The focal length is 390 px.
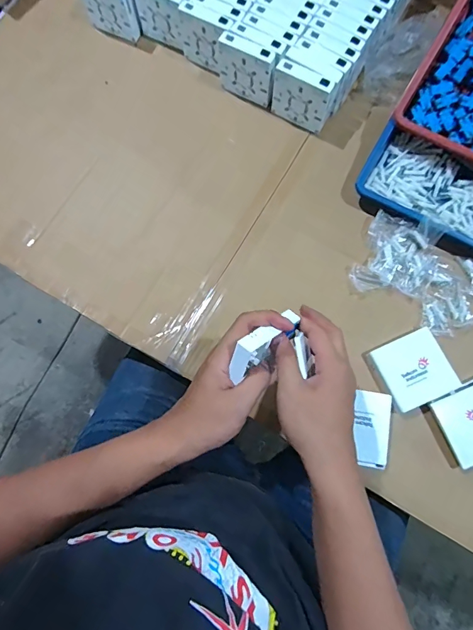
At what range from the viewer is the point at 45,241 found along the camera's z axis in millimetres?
590

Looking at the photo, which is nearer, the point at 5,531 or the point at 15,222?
the point at 5,531

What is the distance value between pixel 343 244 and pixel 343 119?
0.20 meters

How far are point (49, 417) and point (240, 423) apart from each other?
3.559 ft

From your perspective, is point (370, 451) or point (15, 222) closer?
point (370, 451)

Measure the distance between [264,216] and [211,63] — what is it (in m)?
0.27

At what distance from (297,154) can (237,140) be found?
0.10 meters

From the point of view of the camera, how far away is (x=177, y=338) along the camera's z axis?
54.8 centimetres

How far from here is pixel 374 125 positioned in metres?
0.61

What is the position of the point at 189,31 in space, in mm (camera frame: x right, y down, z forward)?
(-71, -430, 598)

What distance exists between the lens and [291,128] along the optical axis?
2.025ft

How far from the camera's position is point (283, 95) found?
0.59m

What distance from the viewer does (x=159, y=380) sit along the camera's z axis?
54.4 cm

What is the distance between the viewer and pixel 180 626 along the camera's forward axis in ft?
0.72

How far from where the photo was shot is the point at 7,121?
0.62 m

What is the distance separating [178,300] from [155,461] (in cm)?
25.4

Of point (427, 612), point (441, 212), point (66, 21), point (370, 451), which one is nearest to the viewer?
point (370, 451)

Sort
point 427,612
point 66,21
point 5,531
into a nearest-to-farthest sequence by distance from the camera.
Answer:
point 5,531 < point 66,21 < point 427,612

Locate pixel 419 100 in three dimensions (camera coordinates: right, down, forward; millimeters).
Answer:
(252, -296, 543)

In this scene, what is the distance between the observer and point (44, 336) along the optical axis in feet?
4.28

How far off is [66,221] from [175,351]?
10.35 inches

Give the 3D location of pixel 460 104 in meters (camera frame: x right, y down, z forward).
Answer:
(0.302, -0.284, 0.533)

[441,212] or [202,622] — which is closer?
[202,622]
